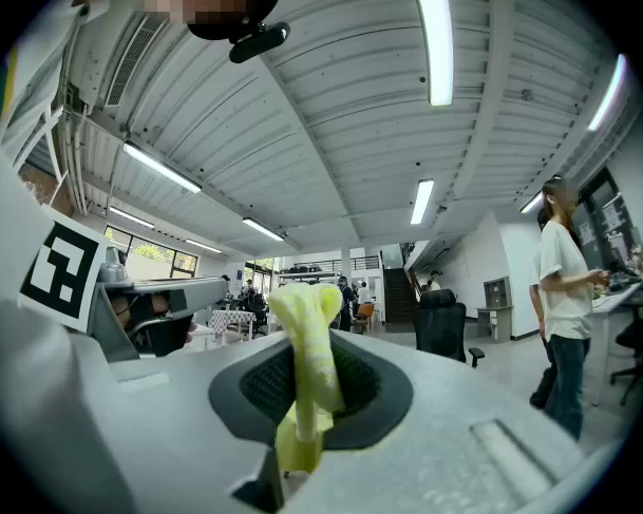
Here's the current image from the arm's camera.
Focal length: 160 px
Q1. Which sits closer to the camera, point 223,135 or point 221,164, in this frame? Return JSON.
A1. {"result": "point 223,135"}

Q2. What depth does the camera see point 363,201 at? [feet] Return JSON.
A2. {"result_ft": 9.1}

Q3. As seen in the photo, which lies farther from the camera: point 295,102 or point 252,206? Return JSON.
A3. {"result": "point 252,206"}

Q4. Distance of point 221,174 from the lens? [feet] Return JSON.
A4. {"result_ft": 6.6}

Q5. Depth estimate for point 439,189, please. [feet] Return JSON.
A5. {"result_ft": 7.5}

